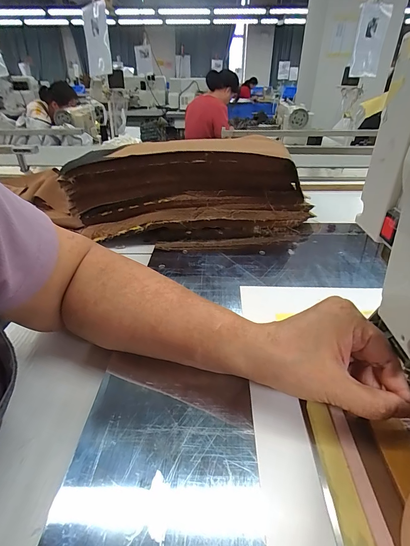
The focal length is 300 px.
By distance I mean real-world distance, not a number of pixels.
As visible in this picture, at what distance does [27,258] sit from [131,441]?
0.174m

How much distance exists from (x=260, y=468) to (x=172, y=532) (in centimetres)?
6.7

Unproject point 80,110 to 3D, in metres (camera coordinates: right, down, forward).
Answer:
(-0.735, -0.960, 1.794)

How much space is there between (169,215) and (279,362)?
37.2 cm

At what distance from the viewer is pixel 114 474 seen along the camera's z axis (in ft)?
0.678

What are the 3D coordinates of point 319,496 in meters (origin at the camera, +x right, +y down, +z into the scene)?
(0.073, 0.143, 0.195)

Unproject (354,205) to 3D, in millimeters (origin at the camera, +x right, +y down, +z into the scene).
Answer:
(386, -173, 783)

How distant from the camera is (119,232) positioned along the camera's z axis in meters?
0.526

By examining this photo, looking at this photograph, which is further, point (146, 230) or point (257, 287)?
point (146, 230)

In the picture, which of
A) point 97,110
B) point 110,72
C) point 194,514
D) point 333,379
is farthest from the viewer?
point 97,110

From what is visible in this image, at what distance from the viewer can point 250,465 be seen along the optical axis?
0.691ft

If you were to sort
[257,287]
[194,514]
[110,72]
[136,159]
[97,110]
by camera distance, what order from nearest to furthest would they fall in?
[194,514], [257,287], [136,159], [110,72], [97,110]

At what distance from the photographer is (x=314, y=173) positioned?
1.093 meters

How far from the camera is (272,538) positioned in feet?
0.580

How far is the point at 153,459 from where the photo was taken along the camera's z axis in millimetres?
214

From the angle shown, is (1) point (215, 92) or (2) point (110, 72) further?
(1) point (215, 92)

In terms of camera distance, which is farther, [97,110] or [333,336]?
[97,110]

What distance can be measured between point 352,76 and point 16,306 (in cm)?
188.8

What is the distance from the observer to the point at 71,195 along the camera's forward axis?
0.526 metres

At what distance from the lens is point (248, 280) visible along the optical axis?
1.329 feet

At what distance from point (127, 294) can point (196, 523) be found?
17.7cm

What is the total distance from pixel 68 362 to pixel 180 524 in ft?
0.638

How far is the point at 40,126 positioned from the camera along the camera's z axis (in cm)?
145.2
